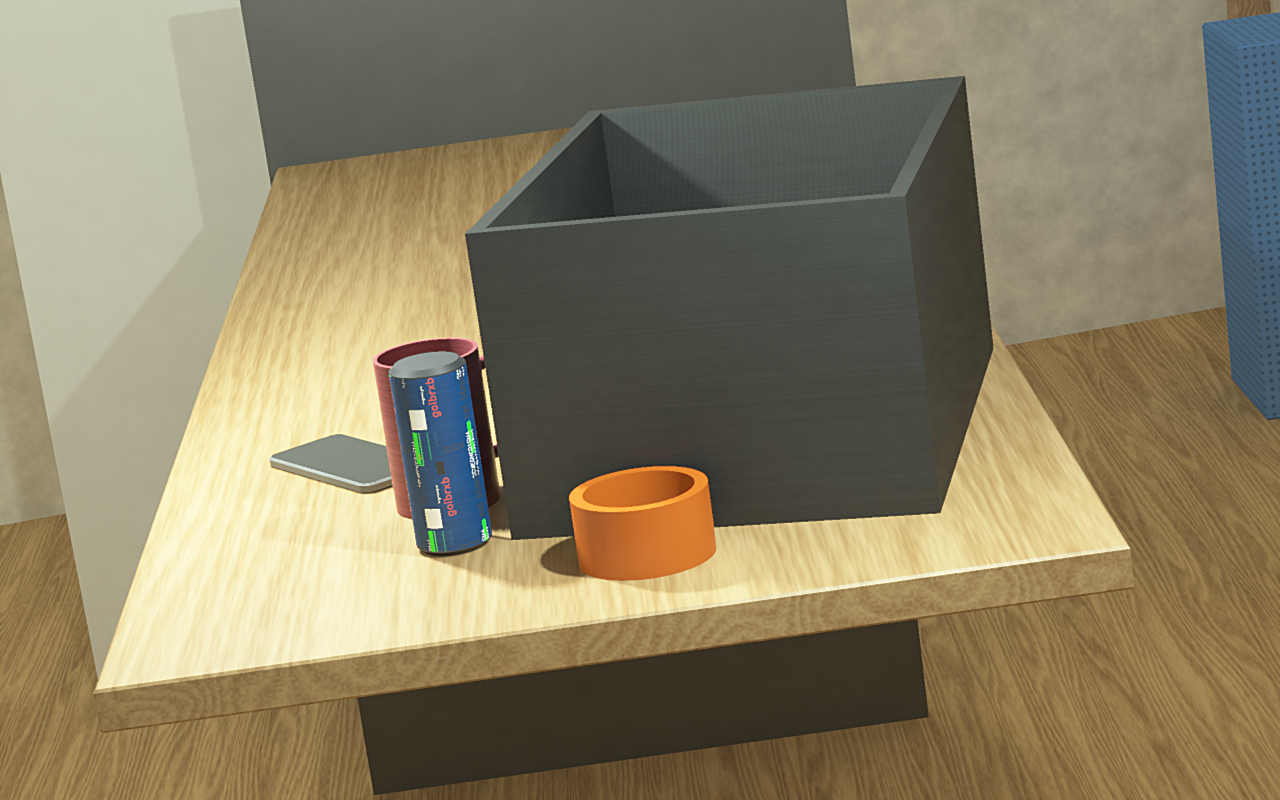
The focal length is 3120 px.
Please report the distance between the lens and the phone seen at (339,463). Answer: The depth is 2.38 m.
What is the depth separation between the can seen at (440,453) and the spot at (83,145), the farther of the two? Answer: Around 1.88 m, I think.
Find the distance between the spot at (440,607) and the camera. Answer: It's roughly 2.05 m from the lens.
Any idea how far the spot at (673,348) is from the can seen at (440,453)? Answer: I get 0.18 m.
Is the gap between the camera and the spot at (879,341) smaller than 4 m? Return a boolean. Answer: True
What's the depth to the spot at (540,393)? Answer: Approximately 2.13 m.
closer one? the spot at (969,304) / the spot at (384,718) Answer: The spot at (969,304) is in front.
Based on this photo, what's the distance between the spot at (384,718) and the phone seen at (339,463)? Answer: They're about 1.46 m apart.
